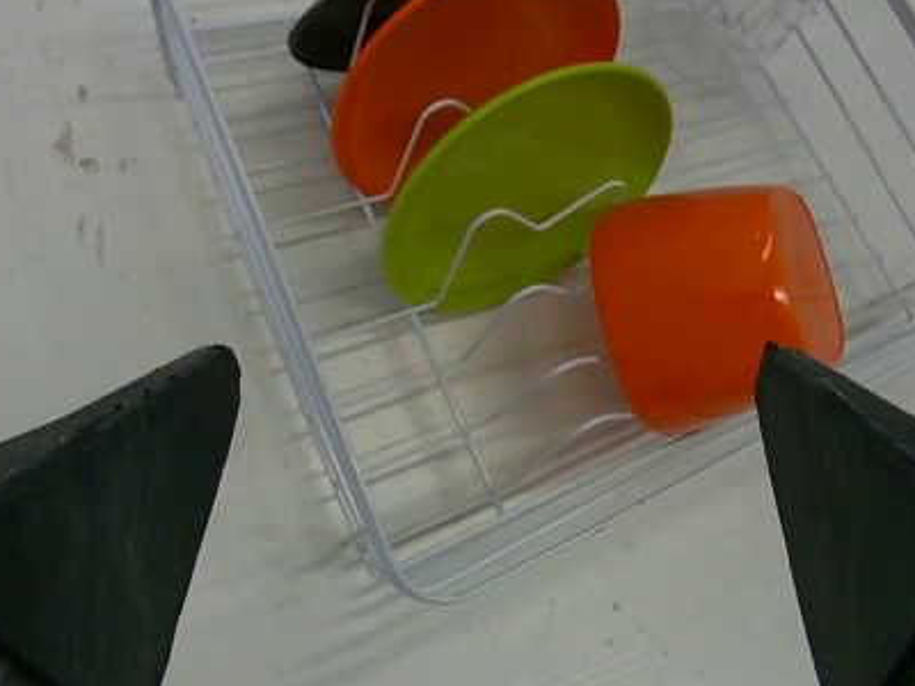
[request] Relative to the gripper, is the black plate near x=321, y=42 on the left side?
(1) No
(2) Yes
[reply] (2)
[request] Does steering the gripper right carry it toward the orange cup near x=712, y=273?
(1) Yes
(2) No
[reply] (1)
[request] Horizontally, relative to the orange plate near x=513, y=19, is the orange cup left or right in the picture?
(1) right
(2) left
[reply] (1)
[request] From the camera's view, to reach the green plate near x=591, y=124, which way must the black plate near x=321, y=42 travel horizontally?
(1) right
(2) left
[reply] (1)
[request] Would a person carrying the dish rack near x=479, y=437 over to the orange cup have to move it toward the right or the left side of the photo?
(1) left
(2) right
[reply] (2)
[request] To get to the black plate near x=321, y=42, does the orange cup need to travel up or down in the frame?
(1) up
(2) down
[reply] (1)
